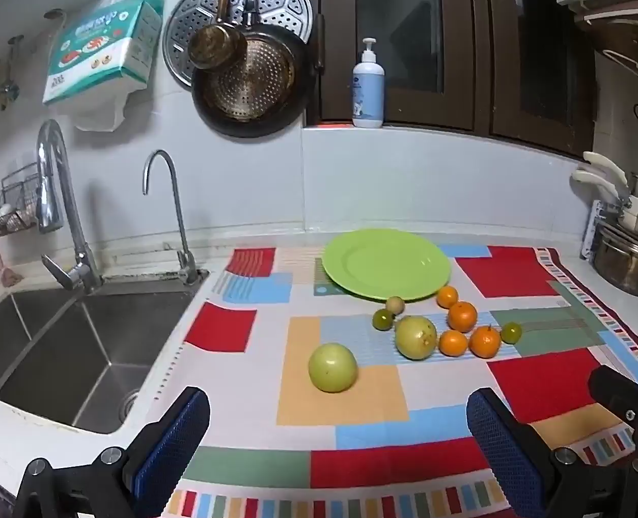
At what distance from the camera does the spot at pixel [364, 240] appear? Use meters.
Roughly 0.597 m from the viewpoint.
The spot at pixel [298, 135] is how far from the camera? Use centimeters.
Approximately 56.5 cm.
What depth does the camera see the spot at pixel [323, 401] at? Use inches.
Roughly 11.4 in.
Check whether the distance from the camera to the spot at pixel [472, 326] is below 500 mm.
Yep.
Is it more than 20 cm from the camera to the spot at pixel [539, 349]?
Yep.
